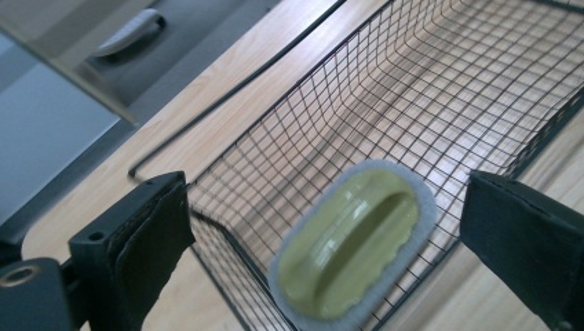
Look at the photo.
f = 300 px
range to the point at (167, 228) = 3.1 inches
range to the point at (178, 31) = 64.0 inches
range to the point at (135, 95) = 58.3 inches
range to the point at (419, 186) = 8.6 inches
range to the point at (124, 68) = 64.3 inches
